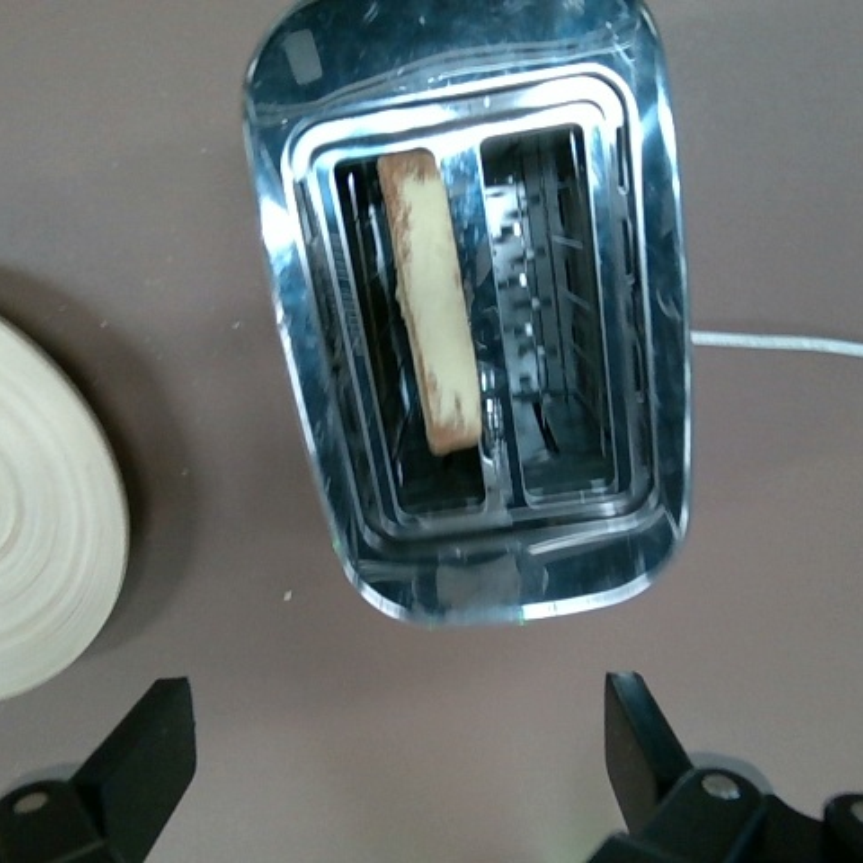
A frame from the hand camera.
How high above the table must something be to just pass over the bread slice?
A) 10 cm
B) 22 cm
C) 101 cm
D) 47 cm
B)

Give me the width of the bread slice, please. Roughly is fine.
2 cm

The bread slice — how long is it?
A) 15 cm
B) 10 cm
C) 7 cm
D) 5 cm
B)

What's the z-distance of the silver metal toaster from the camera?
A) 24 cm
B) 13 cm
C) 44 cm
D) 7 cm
A)

